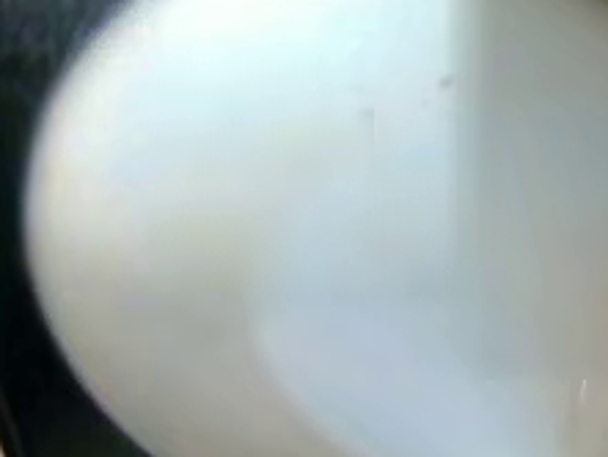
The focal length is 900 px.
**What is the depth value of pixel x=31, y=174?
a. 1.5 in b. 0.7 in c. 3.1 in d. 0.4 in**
c

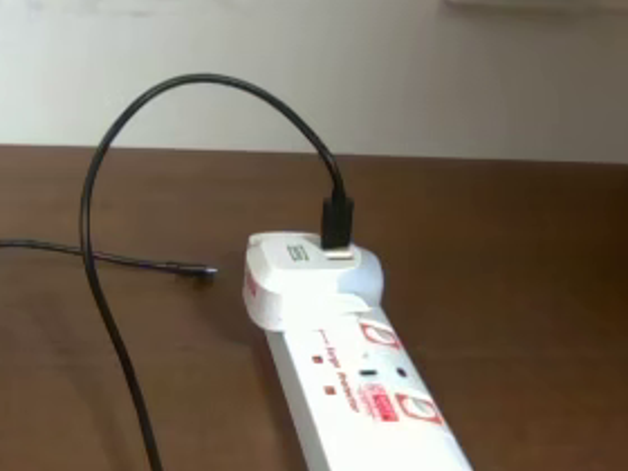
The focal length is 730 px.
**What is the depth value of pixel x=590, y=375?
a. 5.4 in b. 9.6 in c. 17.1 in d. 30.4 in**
c

